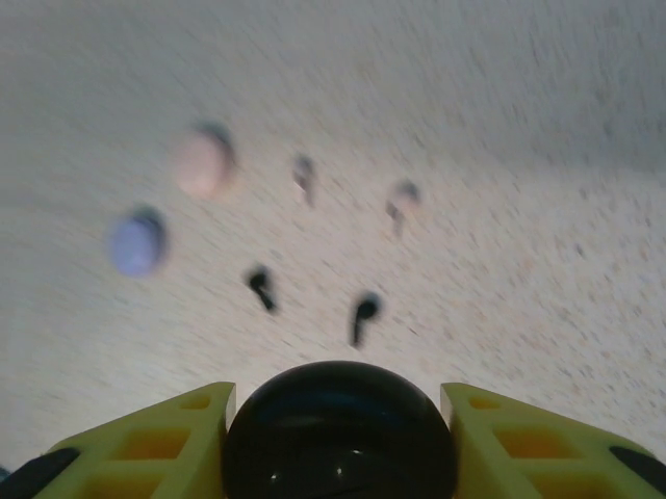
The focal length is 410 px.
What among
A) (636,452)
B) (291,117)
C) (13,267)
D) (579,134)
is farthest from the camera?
(13,267)

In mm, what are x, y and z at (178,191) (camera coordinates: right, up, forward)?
(-125, 50, 327)

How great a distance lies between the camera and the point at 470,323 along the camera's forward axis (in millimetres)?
242

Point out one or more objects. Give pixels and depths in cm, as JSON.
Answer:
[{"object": "black earbuds", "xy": [362, 311], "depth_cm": 26.5}, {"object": "pale pink earbuds", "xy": [401, 202], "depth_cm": 26.0}, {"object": "round black case", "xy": [340, 442], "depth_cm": 7.2}]

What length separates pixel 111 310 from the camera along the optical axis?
348 millimetres

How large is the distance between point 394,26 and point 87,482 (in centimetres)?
28.7

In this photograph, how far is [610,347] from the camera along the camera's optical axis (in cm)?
21.6

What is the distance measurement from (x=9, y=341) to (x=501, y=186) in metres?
0.465

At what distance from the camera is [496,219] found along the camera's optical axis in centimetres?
23.9

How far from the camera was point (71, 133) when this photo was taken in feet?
1.236

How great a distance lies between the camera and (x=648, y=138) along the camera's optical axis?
0.213m

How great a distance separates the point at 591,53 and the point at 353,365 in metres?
0.240

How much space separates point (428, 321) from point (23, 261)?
39.1cm

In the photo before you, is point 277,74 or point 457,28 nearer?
point 457,28

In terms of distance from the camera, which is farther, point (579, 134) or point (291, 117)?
point (291, 117)

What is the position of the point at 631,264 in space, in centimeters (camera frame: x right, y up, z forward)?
(15.7, -0.6, 21.4)

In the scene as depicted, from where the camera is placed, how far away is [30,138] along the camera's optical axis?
0.398 m

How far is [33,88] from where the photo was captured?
1.308ft
